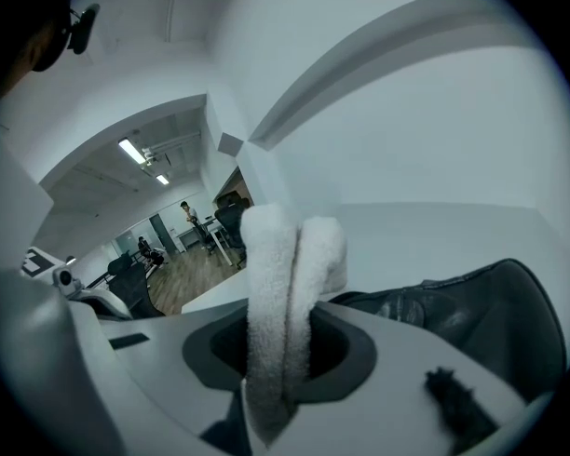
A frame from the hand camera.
Prompt: Tell me if the cloth at (282, 269) is nearer to the camera than 12cm. Reply YES or NO.
Response: YES

Prompt: Tell me if the spot at (304, 310) is nearer to the camera than 3cm. Reply YES or NO.
Response: NO

Prompt: Tell me if the spot at (393, 124) is nearer to the camera than 24cm. Reply YES or NO.
Response: NO

Prompt: Tell me if the spot at (380, 274) is nearer to the camera than 20cm. Reply YES or NO.
Response: NO

Prompt: Tell me if the spot at (385, 220) is nearer to the camera than 20cm. Reply YES or NO.
Response: NO

Prompt: Tell me if the spot at (176, 273) is nearer to the camera than 500cm. Reply YES or NO.
Response: YES

Prompt: camera to the spot at (386, 311) distance pls
A rough figure will do.
Response: 14cm

Prompt: Check whether the distance from the camera to the spot at (363, 106) exceeds 30cm. Reply YES or NO.
Response: YES

